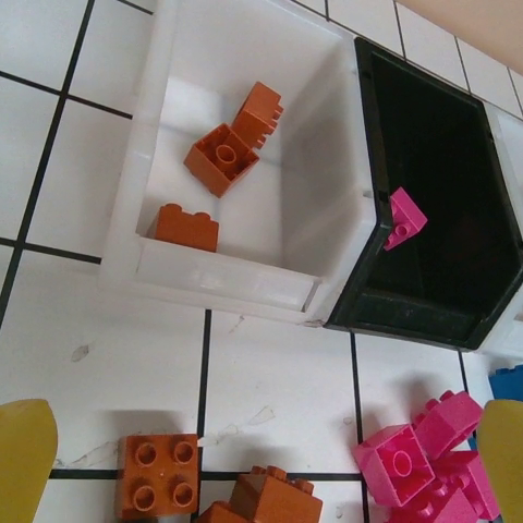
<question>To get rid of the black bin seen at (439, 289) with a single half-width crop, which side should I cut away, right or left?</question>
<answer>right</answer>
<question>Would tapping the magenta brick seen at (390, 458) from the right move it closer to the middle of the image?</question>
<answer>yes</answer>
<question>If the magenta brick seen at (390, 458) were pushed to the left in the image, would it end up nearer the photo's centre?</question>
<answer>yes</answer>
